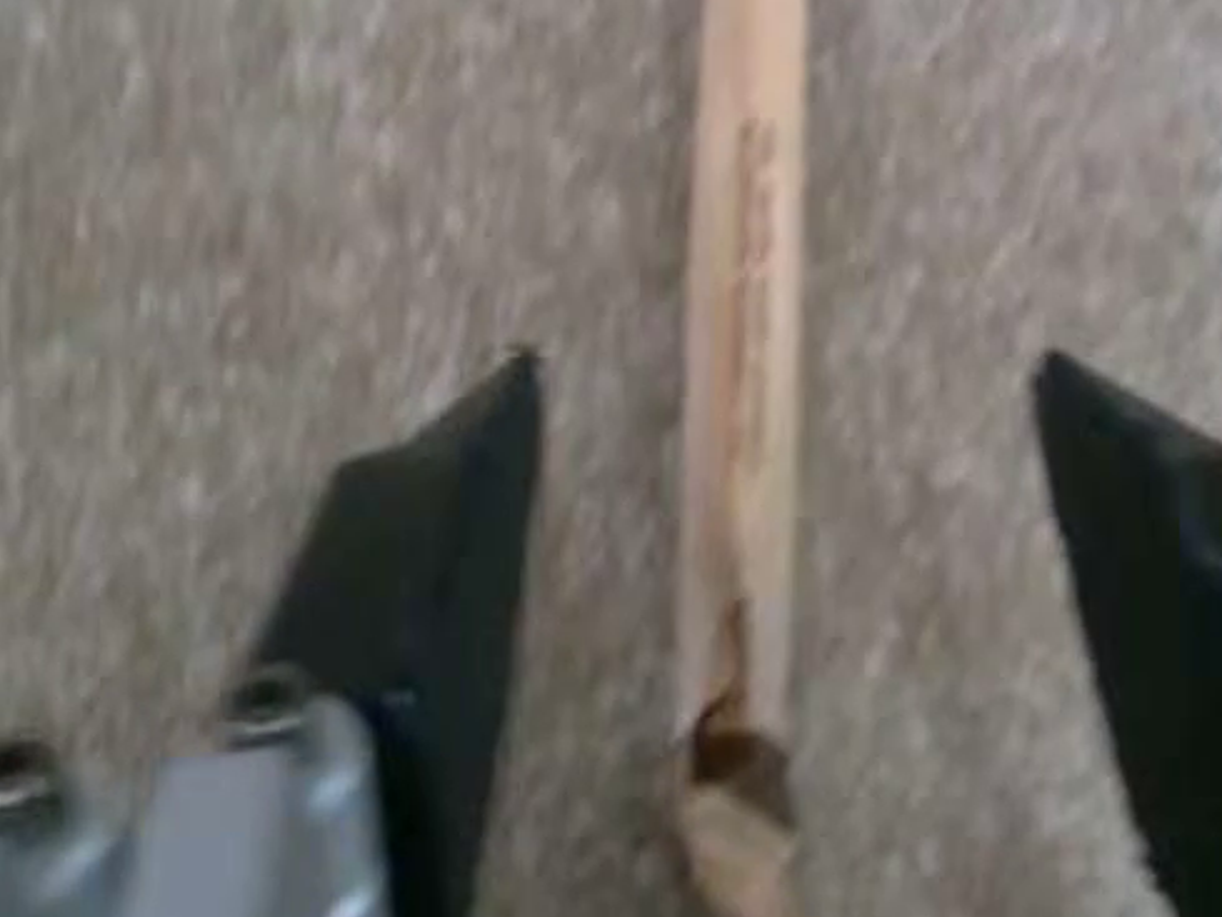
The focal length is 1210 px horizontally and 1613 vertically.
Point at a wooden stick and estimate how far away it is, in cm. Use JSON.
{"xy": [743, 183], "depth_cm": 17.3}
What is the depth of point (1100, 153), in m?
0.229
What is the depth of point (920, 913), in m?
0.154
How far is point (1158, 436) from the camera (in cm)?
10.7
